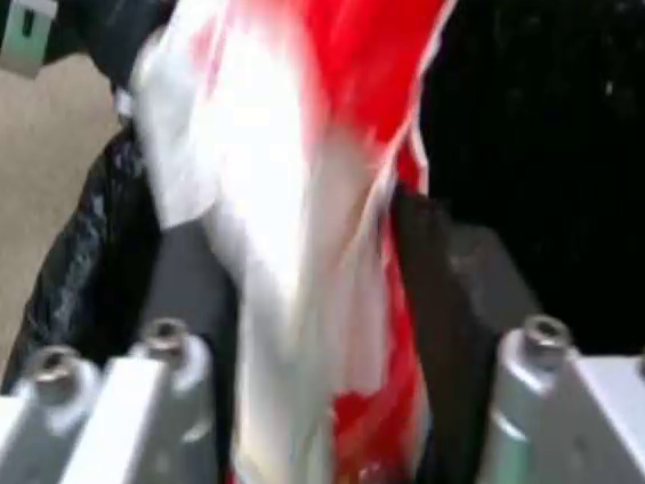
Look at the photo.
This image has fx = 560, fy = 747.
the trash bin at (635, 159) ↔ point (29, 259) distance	52.3 cm
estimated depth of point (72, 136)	60.7 cm
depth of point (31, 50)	17.0 cm
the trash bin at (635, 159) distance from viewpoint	20.8 cm
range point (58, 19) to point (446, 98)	15.1 cm
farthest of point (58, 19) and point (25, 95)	point (25, 95)
